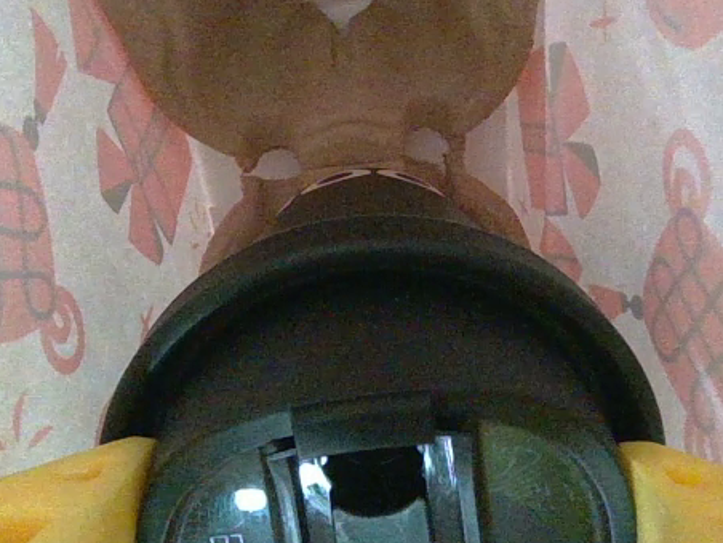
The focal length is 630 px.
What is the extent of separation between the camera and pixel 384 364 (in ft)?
0.248

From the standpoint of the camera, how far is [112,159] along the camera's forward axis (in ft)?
0.469

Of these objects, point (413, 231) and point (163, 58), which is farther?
point (163, 58)

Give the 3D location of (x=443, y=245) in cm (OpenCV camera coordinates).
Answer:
(1.1, -0.4, 8.7)

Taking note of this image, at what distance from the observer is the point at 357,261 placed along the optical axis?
0.088 meters

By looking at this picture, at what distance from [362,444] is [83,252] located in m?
0.082

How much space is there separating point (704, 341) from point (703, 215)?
0.075 ft

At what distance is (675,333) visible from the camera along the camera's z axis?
118 millimetres

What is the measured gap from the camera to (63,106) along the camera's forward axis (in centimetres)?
12.2

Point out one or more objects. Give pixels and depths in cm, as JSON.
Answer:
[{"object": "pulp carrier", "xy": [311, 21], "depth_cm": 17.7}, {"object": "takeout coffee", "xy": [381, 356], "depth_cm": 7.7}]

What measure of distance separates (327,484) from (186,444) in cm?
1.7

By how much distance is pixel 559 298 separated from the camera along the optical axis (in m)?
0.088

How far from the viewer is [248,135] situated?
0.176m

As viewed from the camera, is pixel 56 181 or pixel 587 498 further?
pixel 56 181

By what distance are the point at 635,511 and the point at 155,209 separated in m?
0.132

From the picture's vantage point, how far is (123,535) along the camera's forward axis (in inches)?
3.29

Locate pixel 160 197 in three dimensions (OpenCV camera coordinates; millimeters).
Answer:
(-54, -20, 170)

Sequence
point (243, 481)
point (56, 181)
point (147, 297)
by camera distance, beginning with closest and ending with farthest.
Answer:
point (243, 481) → point (56, 181) → point (147, 297)
